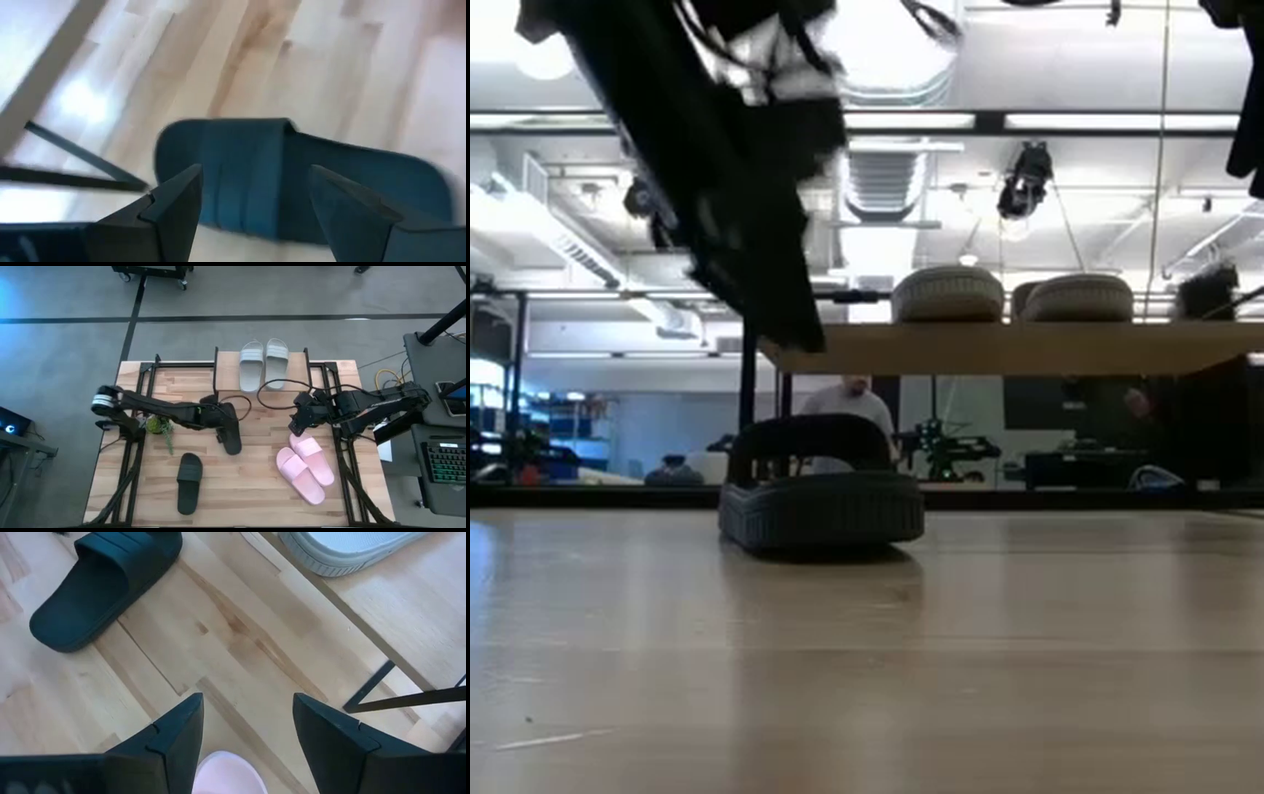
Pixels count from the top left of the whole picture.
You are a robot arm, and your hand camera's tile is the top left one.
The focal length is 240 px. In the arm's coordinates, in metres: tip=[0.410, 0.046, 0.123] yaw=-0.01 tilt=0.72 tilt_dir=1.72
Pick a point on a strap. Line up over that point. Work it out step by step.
Strap: at (244, 178)
Going straight down, the gripper lands at: (263, 194)
Error right in the image ≈ -0.015 m
Error up in the image ≈ 0.013 m
Image right, in the arm's axes = (cos(yaw), sin(yaw)) = (cos(-0.01), sin(-0.01)) = (1.000, -0.010)
Image up, in the arm's axes = (-sin(yaw), cos(yaw)) = (0.010, 1.000)
Move = error right × image right + error up × image up = -0.015 × (1.000, -0.010) + 0.013 × (0.010, 1.000) = (-0.015, 0.013) m
New position = tip + move = (0.410, 0.046) + (-0.015, 0.013) = (0.395, 0.059) m
Distance to move = √((-0.015)² + 0.013²) = 0.01985 m
Already lined up (within 0.02 m)? 0.01985 < 0.02, so yes
